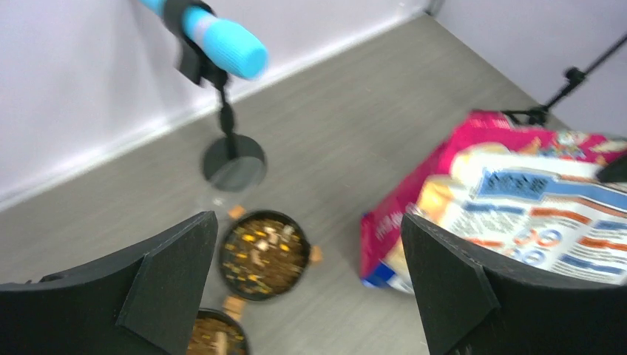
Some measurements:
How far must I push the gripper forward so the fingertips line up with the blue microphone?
7.8 inches
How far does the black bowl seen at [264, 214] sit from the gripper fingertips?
13.2 inches
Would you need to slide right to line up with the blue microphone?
no
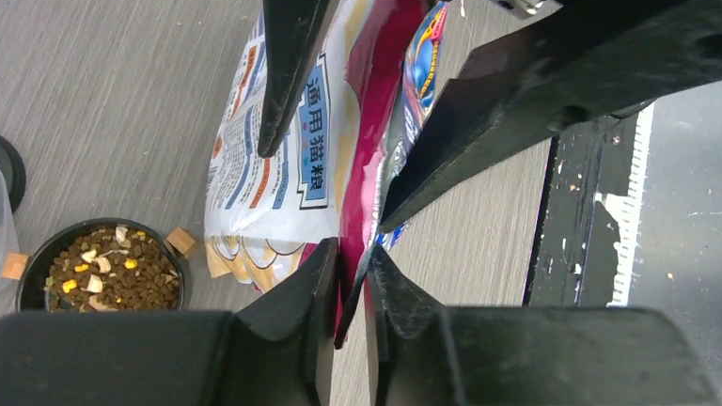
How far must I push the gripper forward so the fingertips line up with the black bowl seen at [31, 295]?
2.9 inches
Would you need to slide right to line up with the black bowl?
no
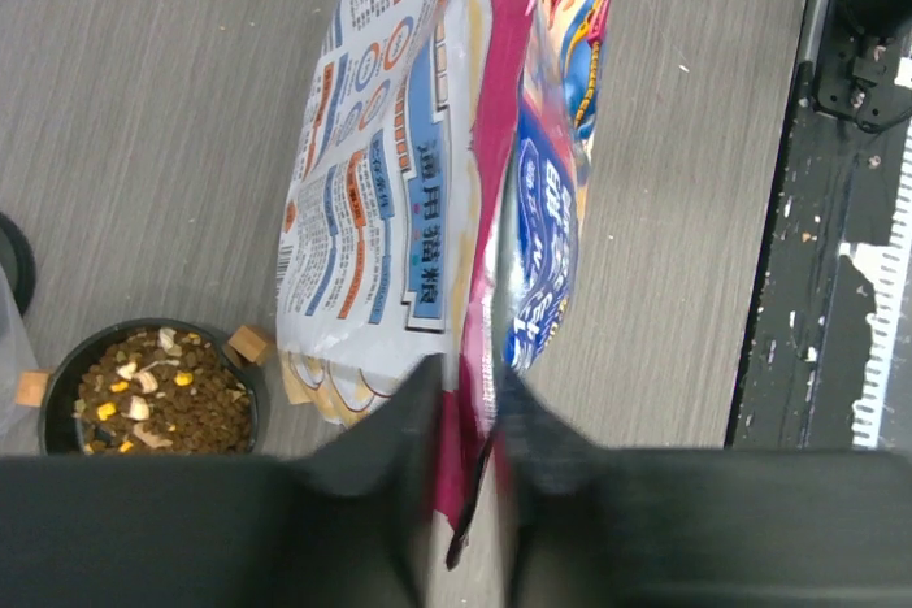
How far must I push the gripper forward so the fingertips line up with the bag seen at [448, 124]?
2.4 inches
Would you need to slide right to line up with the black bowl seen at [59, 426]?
no
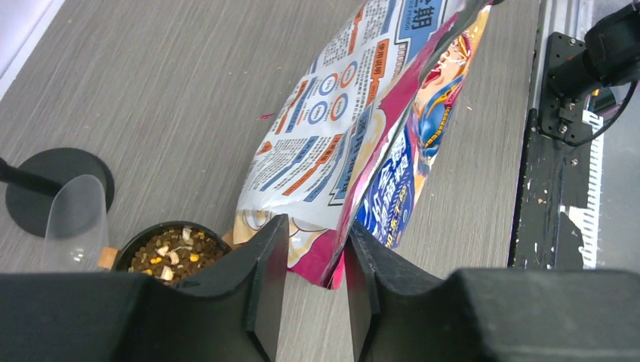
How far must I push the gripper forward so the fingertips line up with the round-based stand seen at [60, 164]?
7.2 inches
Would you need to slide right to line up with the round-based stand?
no
